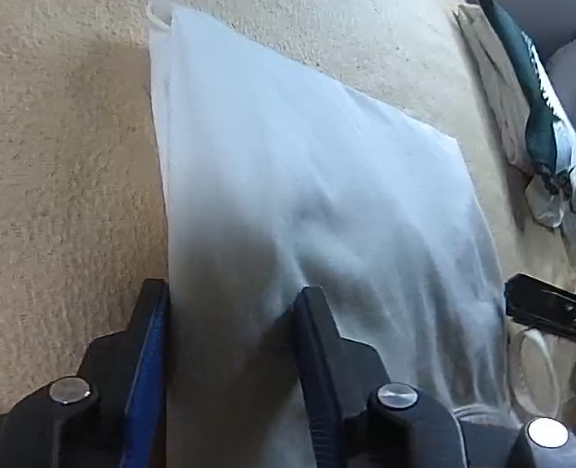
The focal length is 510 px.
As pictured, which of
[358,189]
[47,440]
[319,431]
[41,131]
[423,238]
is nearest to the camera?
[47,440]

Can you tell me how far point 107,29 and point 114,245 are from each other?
65 mm

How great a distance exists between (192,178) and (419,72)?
257mm

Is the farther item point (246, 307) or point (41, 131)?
point (246, 307)

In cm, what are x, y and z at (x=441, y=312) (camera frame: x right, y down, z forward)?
(6.9, 3.6, 21.9)

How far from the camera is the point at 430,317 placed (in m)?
0.211

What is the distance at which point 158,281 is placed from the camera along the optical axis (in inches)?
4.66

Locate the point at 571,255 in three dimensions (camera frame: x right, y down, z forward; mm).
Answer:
(412, 45, 658)

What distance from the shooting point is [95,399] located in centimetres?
7.5

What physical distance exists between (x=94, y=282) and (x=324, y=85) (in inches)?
5.47

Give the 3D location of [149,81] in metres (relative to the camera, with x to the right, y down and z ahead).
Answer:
(-0.041, -0.045, 0.142)

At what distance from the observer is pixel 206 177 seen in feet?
0.461

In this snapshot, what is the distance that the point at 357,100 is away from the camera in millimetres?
232

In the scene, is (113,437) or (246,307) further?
(246,307)

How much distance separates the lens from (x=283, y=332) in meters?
0.139

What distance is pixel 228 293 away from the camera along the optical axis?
0.132 meters

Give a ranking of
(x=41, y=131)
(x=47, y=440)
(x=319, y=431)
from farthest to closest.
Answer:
(x=41, y=131)
(x=319, y=431)
(x=47, y=440)

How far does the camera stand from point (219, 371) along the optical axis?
0.124 metres

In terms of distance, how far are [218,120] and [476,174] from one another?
0.925ft

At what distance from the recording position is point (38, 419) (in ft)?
0.224

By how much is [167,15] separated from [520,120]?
416mm

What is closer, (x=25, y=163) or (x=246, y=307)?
(x=25, y=163)

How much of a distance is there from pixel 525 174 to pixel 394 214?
1.231ft
